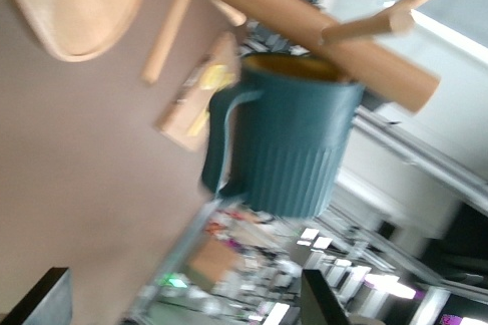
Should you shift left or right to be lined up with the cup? right
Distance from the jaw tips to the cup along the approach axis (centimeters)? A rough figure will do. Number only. 6
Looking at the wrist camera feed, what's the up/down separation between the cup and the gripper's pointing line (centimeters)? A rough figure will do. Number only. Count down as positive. -5
